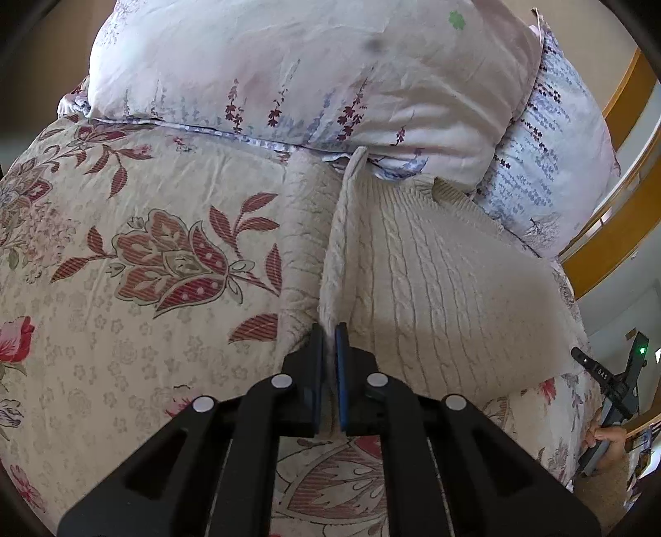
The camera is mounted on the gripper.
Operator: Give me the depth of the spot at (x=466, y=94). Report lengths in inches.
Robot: 7.4 inches
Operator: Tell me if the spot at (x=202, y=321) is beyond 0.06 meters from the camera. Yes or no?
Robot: Yes
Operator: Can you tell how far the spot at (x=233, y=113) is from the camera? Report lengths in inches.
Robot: 7.0 inches
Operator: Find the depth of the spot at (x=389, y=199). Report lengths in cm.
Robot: 23.9 centimeters
